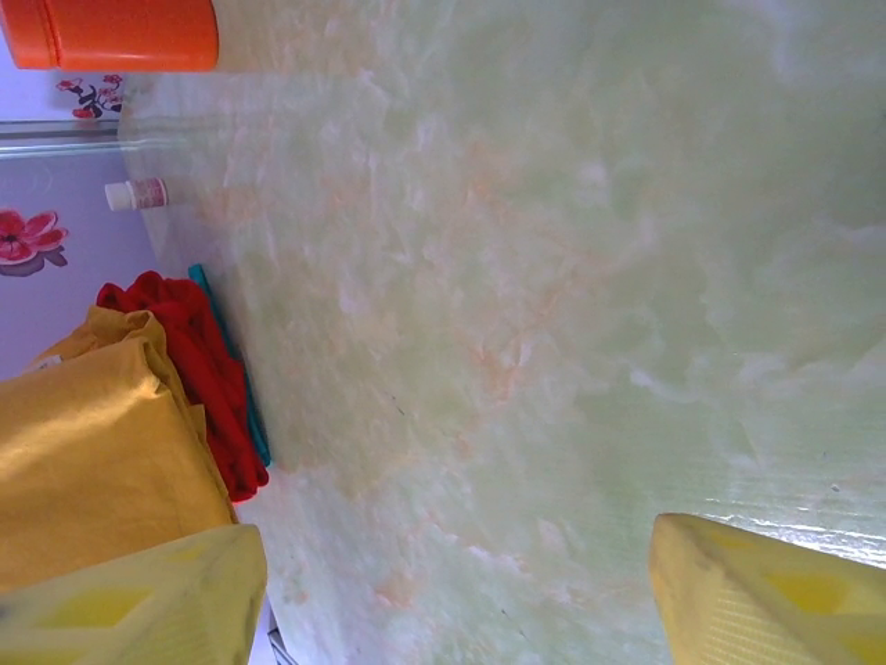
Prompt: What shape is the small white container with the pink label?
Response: A small cylinder

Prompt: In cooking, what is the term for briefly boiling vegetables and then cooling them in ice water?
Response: Blanching

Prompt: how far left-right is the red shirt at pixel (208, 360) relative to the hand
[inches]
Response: 8.3 inches left

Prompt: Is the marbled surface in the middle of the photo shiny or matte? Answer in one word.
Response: Shiny

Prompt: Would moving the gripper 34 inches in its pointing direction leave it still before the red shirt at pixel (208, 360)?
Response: No

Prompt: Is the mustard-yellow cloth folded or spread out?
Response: The mustard-yellow cloth is folded.

